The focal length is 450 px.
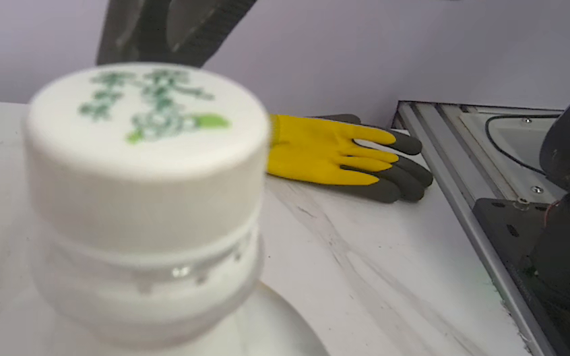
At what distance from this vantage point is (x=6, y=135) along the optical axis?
0.481 meters

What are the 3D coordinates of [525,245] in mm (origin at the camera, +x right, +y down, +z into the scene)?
(186, 53, 444)

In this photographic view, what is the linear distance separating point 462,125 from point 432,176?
6.60 inches

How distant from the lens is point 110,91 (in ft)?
0.178

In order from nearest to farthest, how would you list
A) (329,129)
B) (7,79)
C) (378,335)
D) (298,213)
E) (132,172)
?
(132,172) < (378,335) < (298,213) < (329,129) < (7,79)

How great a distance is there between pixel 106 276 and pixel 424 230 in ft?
1.406

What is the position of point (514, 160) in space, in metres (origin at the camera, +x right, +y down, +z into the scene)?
(0.213, -0.015, 0.534)

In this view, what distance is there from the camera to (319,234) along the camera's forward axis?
16.69 inches

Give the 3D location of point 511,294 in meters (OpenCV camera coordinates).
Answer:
(0.160, 0.083, 0.401)

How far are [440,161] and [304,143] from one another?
0.497 feet

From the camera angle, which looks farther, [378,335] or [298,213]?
[298,213]

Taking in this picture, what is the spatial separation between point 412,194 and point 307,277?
0.155 m

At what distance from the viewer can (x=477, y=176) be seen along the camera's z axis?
547mm

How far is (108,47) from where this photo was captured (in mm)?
65

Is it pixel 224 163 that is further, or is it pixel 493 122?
pixel 493 122

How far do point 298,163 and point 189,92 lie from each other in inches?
17.16

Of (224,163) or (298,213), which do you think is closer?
(224,163)

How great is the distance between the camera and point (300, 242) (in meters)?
0.412

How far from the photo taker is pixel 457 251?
43.9 cm

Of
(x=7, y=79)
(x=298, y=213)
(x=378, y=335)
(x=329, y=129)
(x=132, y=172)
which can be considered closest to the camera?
(x=132, y=172)

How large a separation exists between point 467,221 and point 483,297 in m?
0.094

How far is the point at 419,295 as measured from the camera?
0.385 metres

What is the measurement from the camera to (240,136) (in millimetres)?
52
